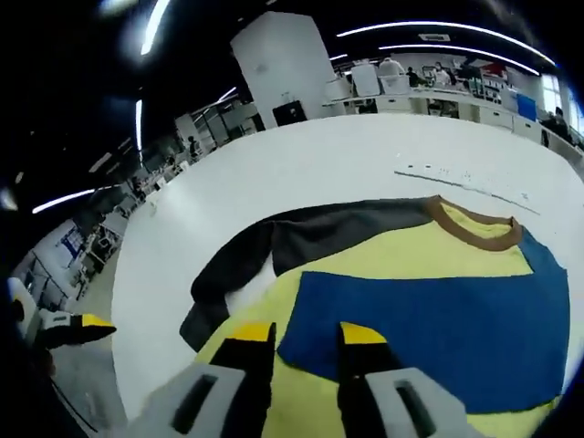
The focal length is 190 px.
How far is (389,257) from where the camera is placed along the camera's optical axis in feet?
0.559

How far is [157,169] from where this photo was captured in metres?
4.129

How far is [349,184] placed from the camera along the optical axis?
301 millimetres

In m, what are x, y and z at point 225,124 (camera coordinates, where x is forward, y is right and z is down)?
(4.895, -2.333, -3.371)

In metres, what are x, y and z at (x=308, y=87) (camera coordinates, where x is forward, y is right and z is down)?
(2.127, 0.100, -2.066)

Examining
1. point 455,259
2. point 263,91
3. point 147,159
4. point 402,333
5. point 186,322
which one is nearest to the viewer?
point 402,333

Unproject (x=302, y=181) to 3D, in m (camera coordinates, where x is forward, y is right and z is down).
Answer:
(0.364, 0.002, -0.103)

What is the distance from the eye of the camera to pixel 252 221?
305 mm

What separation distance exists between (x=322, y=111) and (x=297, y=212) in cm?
265.8

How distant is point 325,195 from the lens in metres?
0.297

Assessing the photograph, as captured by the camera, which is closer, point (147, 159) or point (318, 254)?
point (318, 254)

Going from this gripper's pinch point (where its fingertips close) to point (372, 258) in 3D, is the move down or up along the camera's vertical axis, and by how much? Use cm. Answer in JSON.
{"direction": "up", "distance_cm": 3.1}

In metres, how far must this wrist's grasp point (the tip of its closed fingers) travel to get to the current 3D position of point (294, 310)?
0.039

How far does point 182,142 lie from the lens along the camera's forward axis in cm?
453.5

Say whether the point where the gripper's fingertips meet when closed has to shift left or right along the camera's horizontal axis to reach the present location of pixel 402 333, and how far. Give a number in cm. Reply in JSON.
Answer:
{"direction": "right", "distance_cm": 6.2}

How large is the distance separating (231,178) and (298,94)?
7.568 feet

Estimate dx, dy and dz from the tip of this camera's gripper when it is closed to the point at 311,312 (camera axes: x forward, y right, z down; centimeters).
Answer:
(2.5, -0.3, 1.1)

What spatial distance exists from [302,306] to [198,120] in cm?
652.6

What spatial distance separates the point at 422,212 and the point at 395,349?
0.536 ft

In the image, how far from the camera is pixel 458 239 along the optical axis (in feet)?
0.502

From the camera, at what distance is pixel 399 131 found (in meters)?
0.459

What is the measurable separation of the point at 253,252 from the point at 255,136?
4.017 feet

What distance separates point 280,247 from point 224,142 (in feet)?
20.380

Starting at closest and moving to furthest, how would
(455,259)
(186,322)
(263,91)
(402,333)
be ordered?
(402,333) → (455,259) → (186,322) → (263,91)

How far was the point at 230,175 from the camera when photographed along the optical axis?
1.897ft

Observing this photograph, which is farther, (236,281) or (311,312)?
(236,281)

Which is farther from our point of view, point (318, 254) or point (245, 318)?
point (318, 254)
